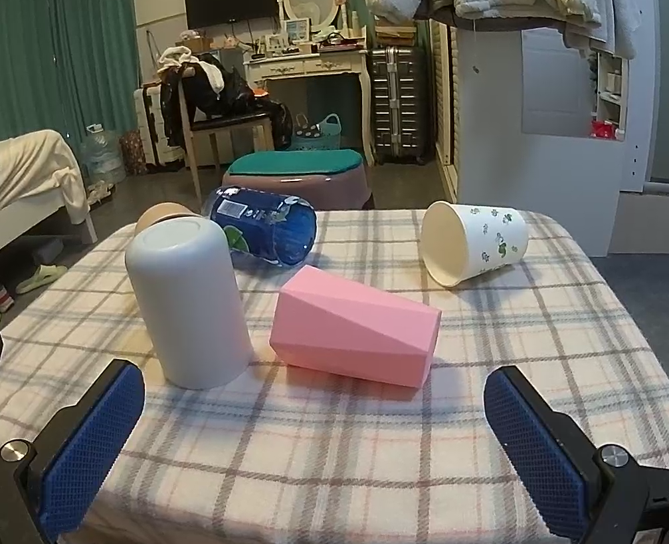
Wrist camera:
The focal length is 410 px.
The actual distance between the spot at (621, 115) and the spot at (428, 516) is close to 1.46 meters.
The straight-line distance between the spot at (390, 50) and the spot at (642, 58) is 1.44 meters.
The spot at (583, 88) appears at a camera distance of 2.51 meters.
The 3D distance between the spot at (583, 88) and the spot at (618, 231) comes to 1.97 meters.
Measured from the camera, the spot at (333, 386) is 0.26 meters away.
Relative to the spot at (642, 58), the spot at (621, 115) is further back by 0.15 meters.
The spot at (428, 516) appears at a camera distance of 0.17 meters.
